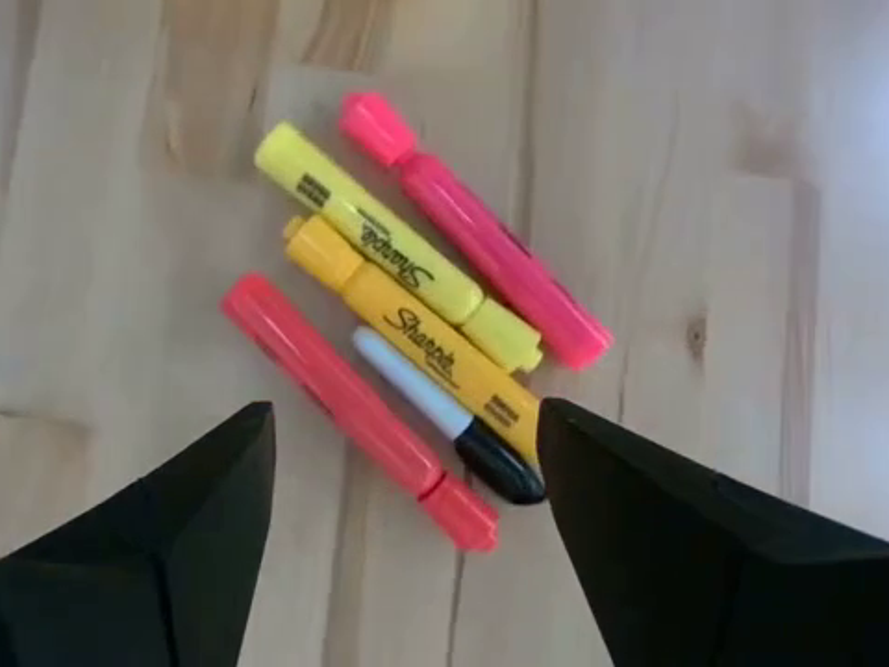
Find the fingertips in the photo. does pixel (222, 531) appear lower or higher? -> lower
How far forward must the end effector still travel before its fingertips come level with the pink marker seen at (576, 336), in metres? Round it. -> 0.10 metres
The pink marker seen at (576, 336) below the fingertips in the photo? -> no
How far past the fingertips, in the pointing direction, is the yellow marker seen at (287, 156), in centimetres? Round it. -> 12 centimetres
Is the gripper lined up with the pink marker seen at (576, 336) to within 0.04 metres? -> no
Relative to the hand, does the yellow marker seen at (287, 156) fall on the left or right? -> left
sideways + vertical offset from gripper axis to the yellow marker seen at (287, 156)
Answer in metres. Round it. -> 0.04 metres left, then 0.04 metres up
